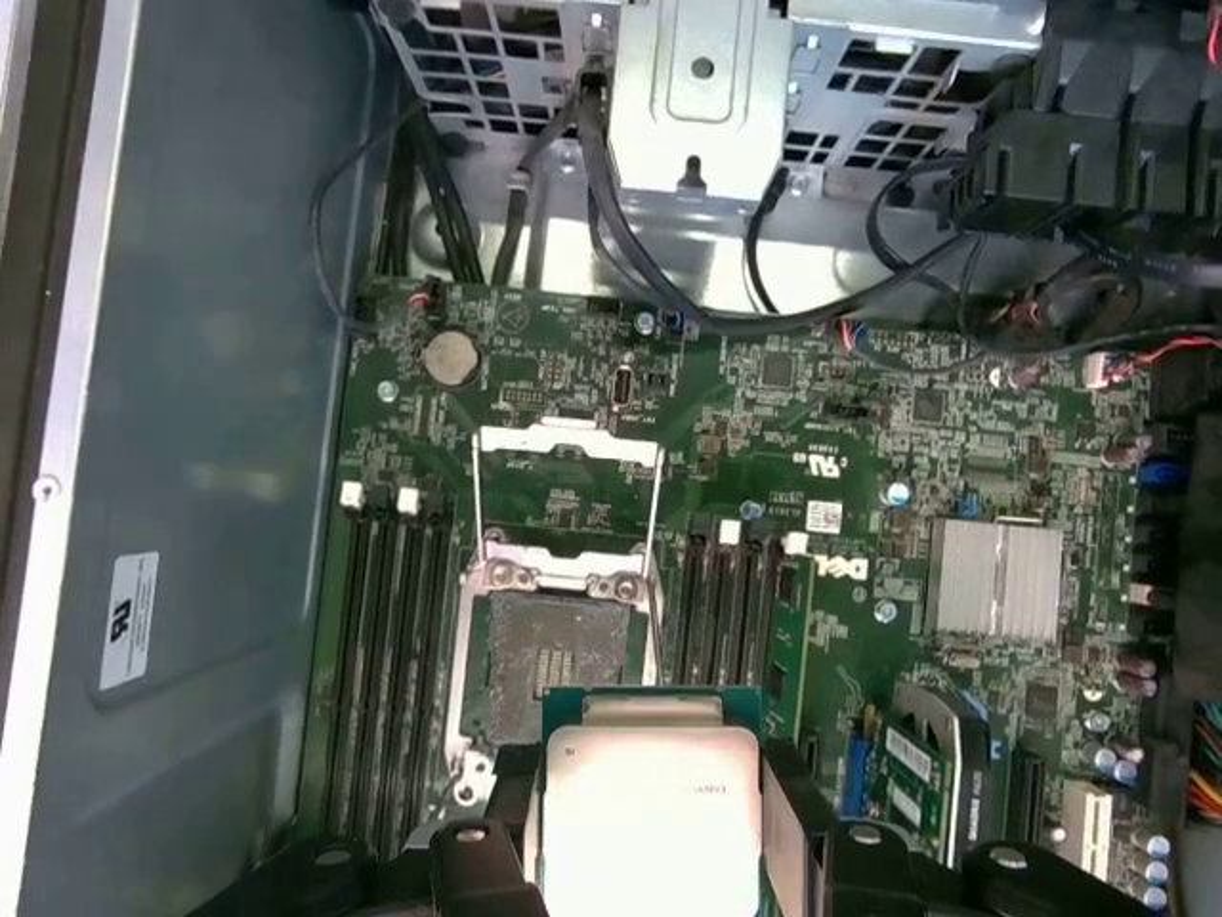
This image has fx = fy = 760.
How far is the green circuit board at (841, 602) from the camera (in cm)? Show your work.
Physical size ≈ 30.0 cm
Opposite edges: (326, 559), (1124, 626)
Size in pixels = √((1124 - 326)² + (626 - 559)²) = 801 px
Depth = focal length · physical size / size in pixels = 760 · 30.0 / 801 = 28.5 cm
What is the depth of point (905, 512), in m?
0.280
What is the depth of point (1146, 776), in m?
0.272
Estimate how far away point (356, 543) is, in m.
0.279
